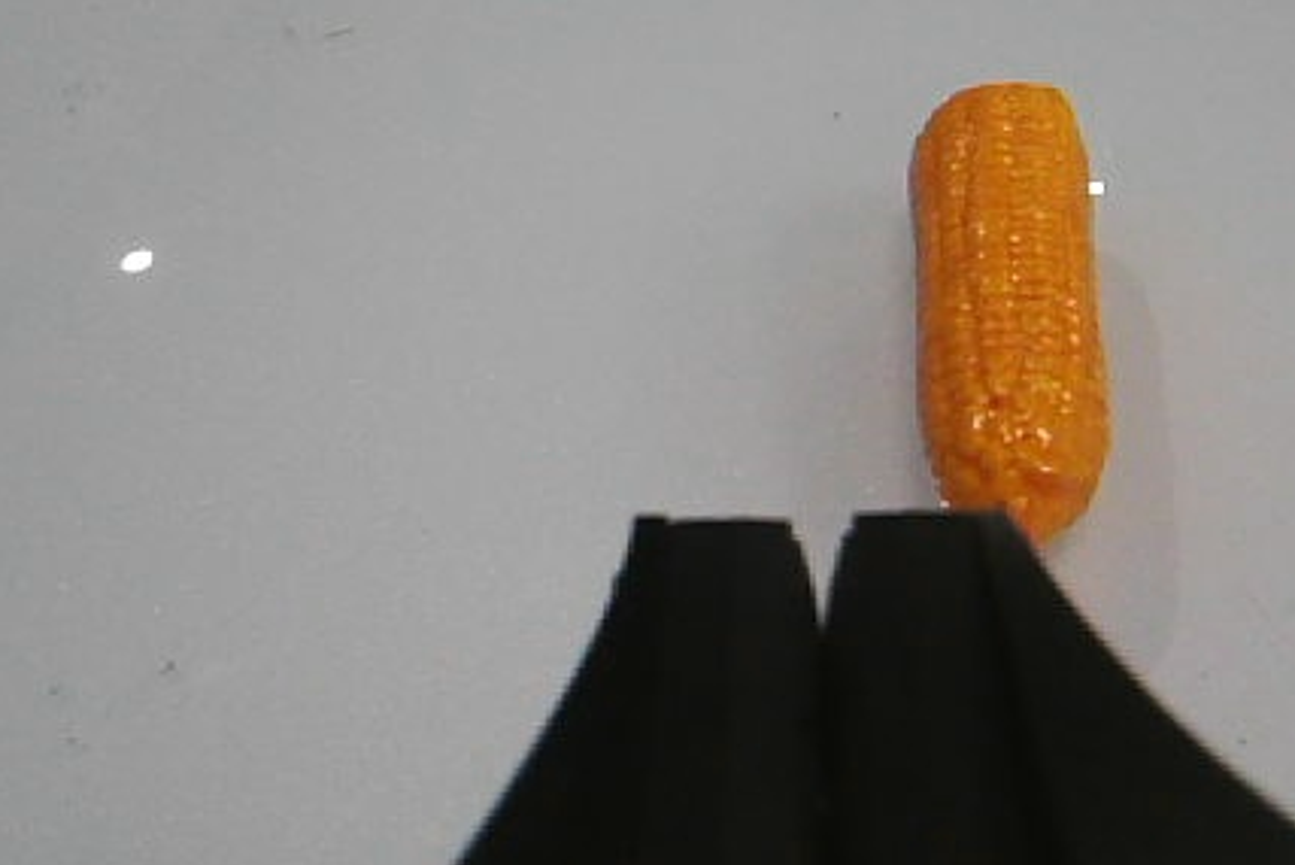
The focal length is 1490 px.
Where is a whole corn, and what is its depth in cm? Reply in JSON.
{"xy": [1014, 305], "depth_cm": 30.7}
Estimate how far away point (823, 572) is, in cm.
31.0
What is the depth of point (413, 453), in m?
0.357
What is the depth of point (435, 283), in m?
0.410
